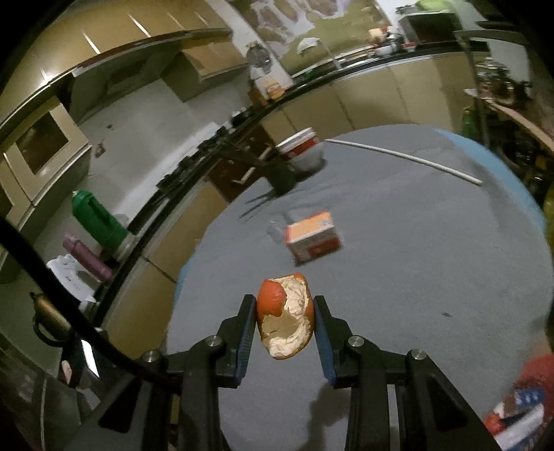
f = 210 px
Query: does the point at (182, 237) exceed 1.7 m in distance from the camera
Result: no
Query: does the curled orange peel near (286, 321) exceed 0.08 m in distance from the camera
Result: yes
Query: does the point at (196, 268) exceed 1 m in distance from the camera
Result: no
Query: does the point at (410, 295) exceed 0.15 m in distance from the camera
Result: yes
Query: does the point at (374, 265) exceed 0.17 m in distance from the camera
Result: yes
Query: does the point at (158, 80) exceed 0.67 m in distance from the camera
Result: yes
